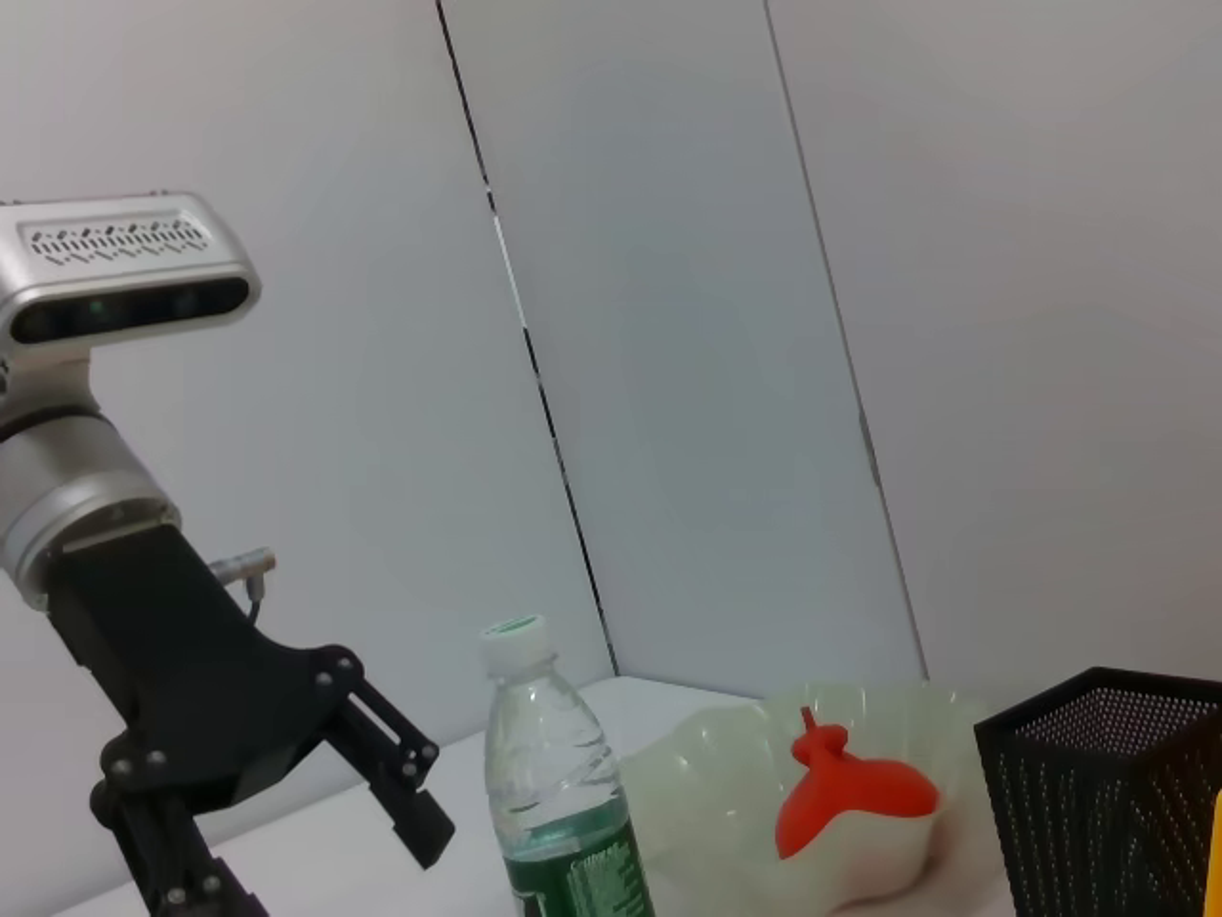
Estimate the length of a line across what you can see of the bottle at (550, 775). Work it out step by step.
Actual span ~ 5.9 cm
Opposite edges: (487, 791), (614, 760)
Span in pixels = sqrt((614 - 487)**2 + (791 - 760)**2) = 131 px
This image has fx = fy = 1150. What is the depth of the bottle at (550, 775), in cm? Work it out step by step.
Distance = focal length * actual span / span in pixels = 1150 * 5.9 / 131 = 51.8 cm
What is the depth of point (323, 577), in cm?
96.2
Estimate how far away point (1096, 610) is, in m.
0.62
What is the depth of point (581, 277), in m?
0.96
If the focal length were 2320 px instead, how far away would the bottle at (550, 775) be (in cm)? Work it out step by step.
Distance = focal length * actual span / span in pixels = 2320 * 5.9 / 131 = 104.5 cm
